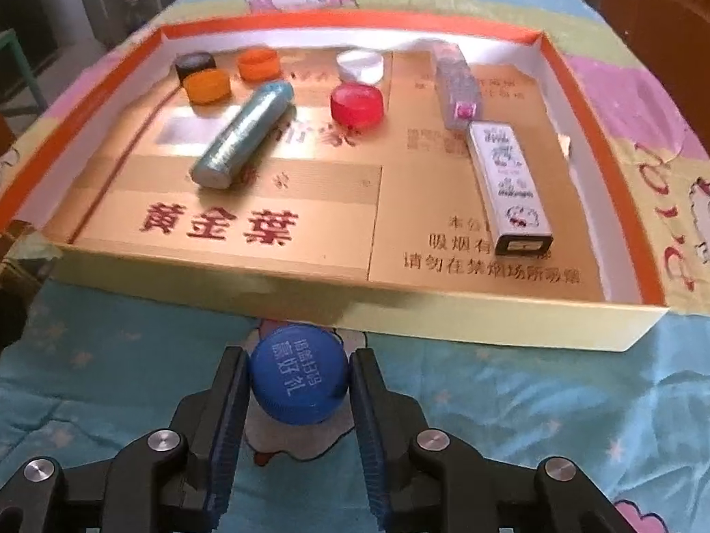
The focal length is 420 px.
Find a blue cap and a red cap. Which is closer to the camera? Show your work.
Blue cap: at (301, 363), depth ≈ 11.6 cm
Red cap: at (357, 107), depth ≈ 21.6 cm
Compare the depths: 11.6 < 21.6
Answer: blue cap
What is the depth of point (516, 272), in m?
0.156
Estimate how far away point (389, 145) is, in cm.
21.0
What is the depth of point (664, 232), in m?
0.160
